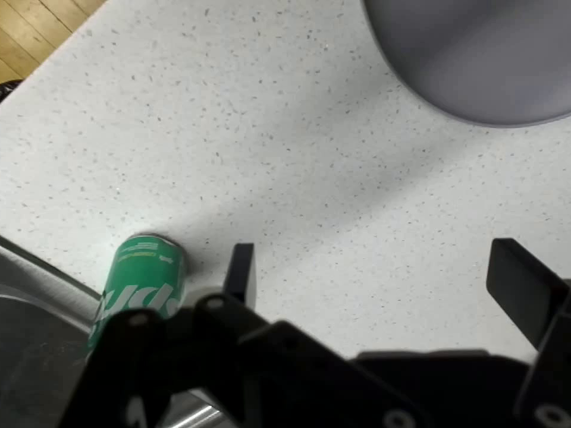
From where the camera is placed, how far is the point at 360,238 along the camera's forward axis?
38.1 cm

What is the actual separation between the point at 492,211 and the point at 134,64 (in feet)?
1.029

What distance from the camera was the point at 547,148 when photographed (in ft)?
1.161

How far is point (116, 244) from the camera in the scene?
0.351 metres

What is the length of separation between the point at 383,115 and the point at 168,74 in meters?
0.154

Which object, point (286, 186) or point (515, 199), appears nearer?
point (286, 186)

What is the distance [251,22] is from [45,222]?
0.698 feet

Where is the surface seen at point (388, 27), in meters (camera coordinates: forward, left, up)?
(0.274, -0.066, 0.119)

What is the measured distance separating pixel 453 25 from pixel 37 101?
0.905 feet

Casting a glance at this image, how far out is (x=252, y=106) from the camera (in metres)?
0.302

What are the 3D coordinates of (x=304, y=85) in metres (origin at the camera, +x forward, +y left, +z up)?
(0.298, -0.013, 0.089)

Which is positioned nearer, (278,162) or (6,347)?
(278,162)

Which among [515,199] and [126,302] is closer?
[126,302]

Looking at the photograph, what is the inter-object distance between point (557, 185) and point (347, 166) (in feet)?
0.636

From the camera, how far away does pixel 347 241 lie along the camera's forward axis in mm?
380

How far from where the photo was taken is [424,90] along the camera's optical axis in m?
0.298

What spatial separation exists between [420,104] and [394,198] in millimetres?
81

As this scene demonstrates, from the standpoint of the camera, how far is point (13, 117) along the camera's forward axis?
0.285m

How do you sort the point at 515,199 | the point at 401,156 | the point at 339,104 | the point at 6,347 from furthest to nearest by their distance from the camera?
the point at 6,347 > the point at 515,199 > the point at 401,156 > the point at 339,104

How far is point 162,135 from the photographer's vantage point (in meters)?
0.305

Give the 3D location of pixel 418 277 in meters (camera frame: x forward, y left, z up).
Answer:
(0.417, -0.128, -0.061)

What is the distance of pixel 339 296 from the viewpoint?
0.417 m

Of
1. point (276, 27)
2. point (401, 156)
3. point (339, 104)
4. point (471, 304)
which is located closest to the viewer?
point (276, 27)
